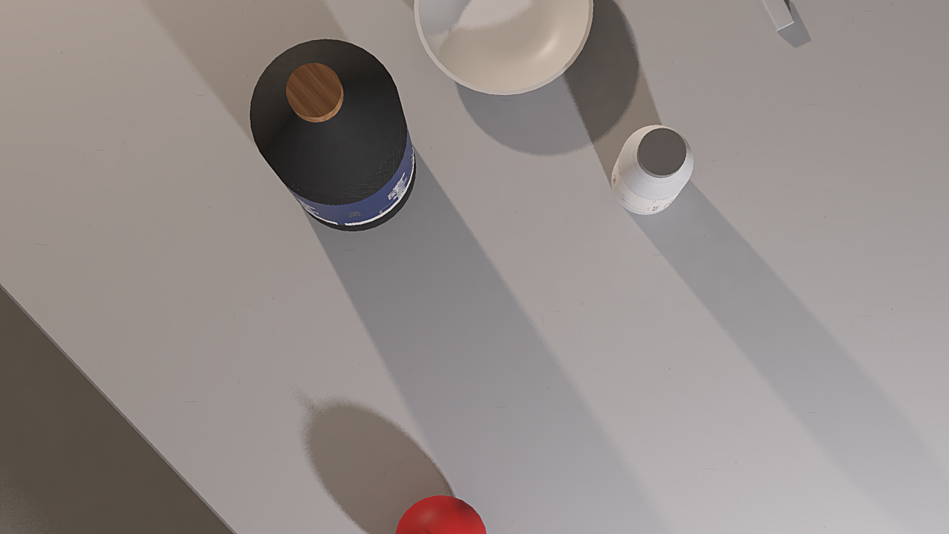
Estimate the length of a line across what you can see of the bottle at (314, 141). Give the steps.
Real size ≈ 8.5 cm
Opposite edges: (263, 155), (404, 117)
Size in the image = sqrt((404 - 263)^2 + (155 - 117)^2) = 146 px
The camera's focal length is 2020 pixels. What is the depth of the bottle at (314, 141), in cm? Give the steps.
Depth = focal length * real size / size in the image = 2020 * 8.5 / 146 = 117.6 cm
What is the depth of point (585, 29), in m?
1.383
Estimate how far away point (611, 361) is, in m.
1.388
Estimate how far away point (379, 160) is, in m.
1.163
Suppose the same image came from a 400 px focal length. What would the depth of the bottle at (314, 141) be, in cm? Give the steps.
Depth = focal length * real size / size in the image = 400 * 8.5 / 146 = 23.3 cm
